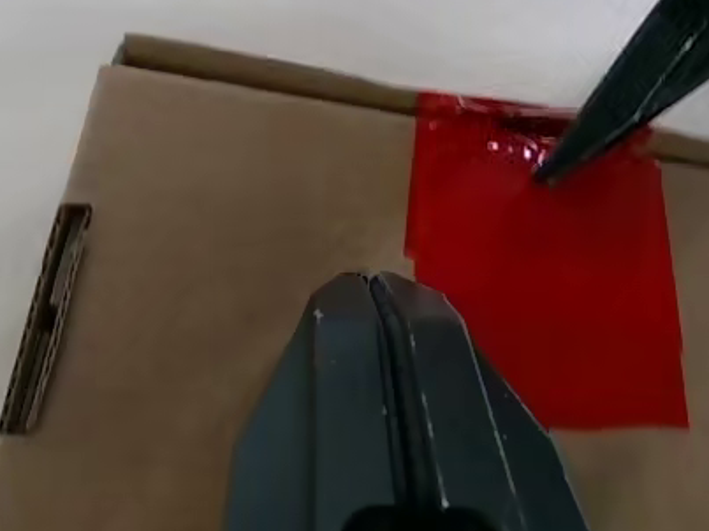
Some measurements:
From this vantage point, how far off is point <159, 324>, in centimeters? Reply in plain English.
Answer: Measured from the camera, point <159, 324> is 9.3 centimeters away.
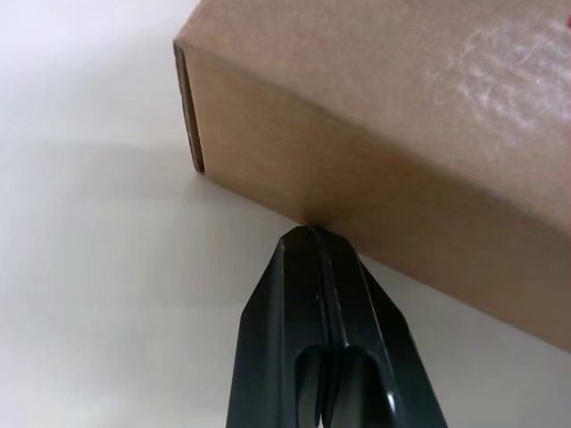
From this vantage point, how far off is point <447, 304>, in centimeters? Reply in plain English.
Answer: Measured from the camera, point <447, 304> is 9.7 centimeters away.
